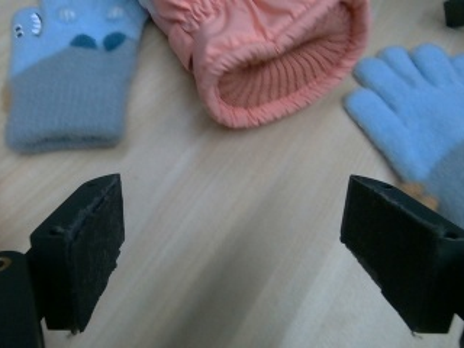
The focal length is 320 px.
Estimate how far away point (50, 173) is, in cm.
15.0
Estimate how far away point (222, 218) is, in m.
0.147
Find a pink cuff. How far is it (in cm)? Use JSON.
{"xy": [276, 65], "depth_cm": 15.0}
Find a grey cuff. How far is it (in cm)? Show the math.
Location: (68, 123)
Edges: (12, 103), (126, 92)
Apparent span = sqrt((126 - 12)^2 + (103 - 92)^2) = 115 px
Actual span: about 5.4 cm
Depth = focal length * actual span / apparent span = 320 * 5.4 / 115 = 15.0 cm
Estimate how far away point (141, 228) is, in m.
0.142
